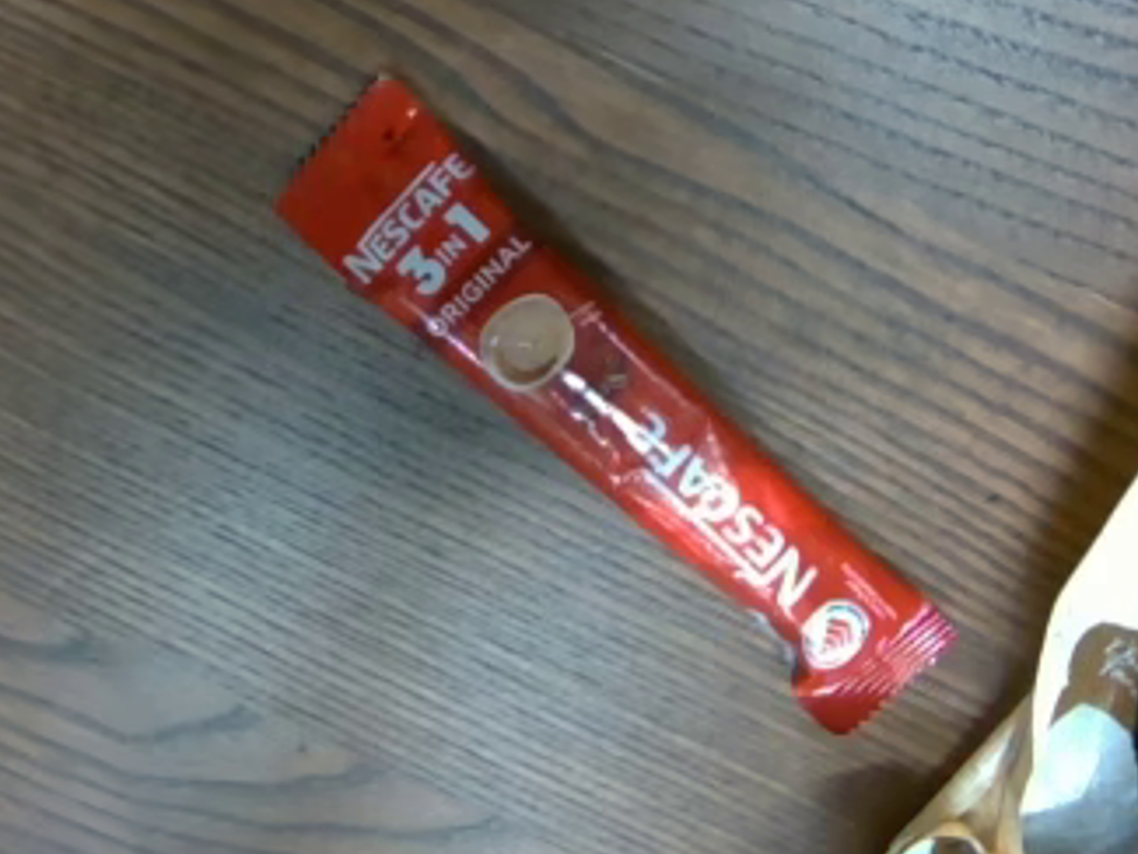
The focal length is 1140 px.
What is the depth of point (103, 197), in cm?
22.2
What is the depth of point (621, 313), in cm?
21.8
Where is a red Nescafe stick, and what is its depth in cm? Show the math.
Location: (393, 204)
Edge pixels: (330, 138), (891, 691)
Span in pixels = sqrt((891 - 330)^2 + (691 - 138)^2) = 788 px
Actual span: about 15.4 cm
Depth = focal length * actual span / span in pixels = 1140 * 15.4 / 788 = 22.3 cm
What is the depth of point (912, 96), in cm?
20.3
